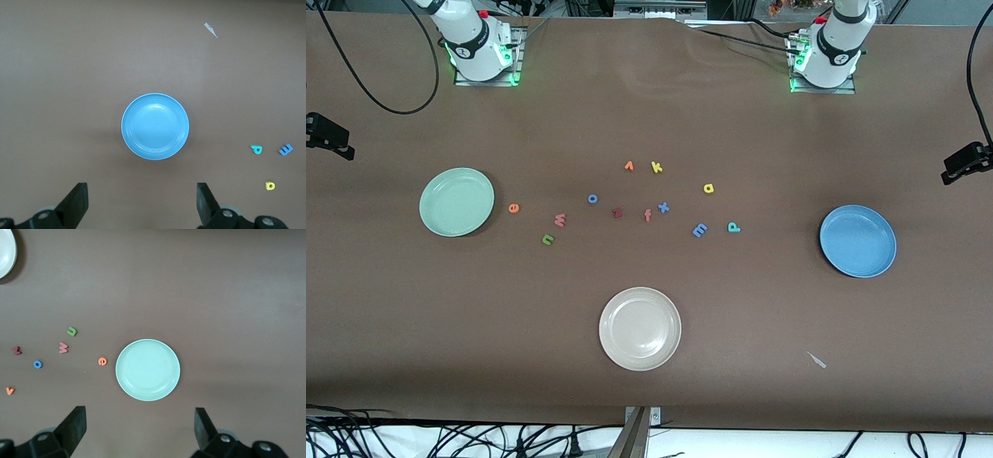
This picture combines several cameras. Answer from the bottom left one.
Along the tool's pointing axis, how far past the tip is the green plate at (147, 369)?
about 42.1 cm
